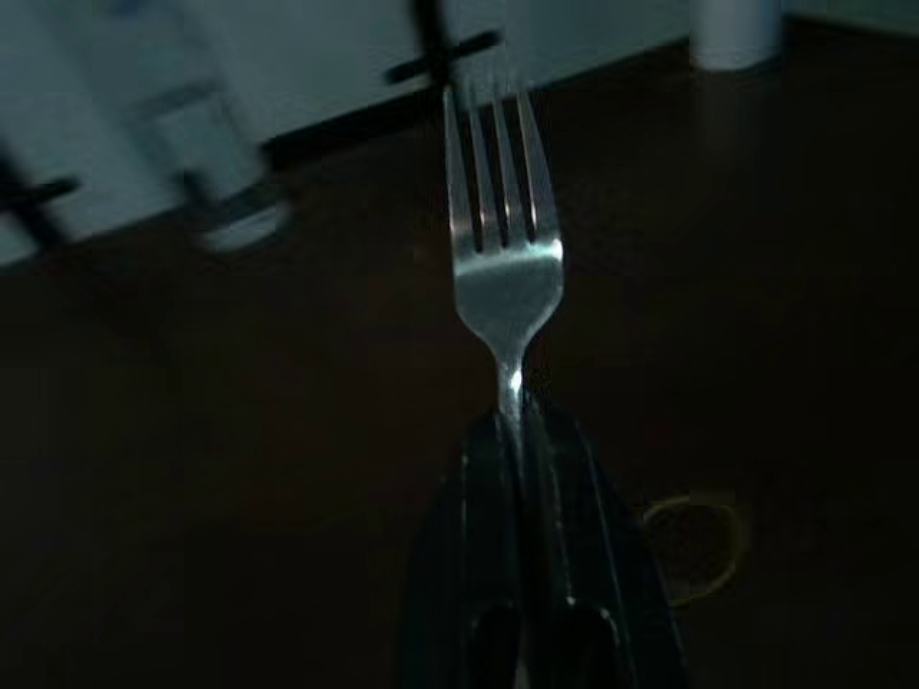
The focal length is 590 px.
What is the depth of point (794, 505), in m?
0.21
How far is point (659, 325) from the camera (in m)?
0.30
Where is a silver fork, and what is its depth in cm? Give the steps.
Location: (509, 283)
Edge pixels: (454, 285), (561, 278)
Size in the image = √((561 − 454)² + (285 − 278)²) = 107 px
Physical size ≈ 2.1 cm
Depth = focal length × physical size / size in the image = 590 × 2.1 / 107 = 11.6 cm
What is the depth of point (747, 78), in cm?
52.5
